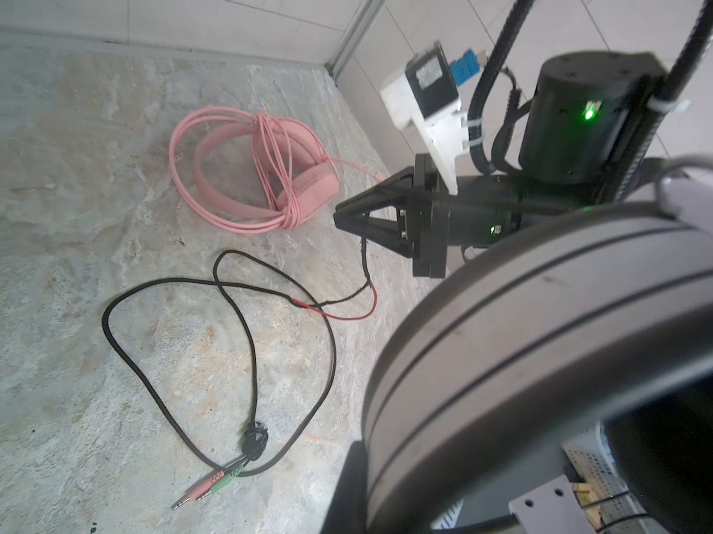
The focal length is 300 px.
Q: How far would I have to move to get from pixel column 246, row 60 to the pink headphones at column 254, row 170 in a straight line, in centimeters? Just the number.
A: 24.5
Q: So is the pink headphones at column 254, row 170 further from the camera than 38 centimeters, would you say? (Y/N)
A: Y
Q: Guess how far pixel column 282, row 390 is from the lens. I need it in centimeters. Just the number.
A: 39.7
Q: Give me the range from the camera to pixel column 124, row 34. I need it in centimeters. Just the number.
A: 48.2
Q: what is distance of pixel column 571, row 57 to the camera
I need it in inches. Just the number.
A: 7.6
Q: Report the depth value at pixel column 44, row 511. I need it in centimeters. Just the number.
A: 24.6
